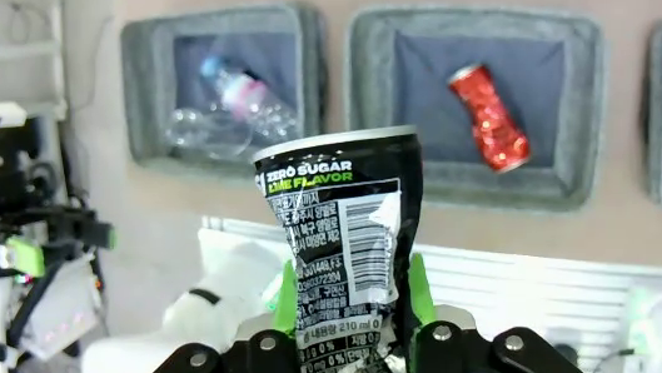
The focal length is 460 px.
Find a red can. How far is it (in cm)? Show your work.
Pixel: (502, 143)
Endpoints: (461, 69), (515, 166)
Size in the image = sqrt((515 - 461)^2 + (166 - 69)^2) = 111 px
Real size ≈ 12.6 cm
Depth = focal length * real size / size in the image = 460 * 12.6 / 111 = 52.2 cm
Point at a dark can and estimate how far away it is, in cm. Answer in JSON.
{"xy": [343, 193], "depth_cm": 11.0}
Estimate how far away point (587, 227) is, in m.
0.533
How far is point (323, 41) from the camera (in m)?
0.582
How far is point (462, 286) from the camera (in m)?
0.759
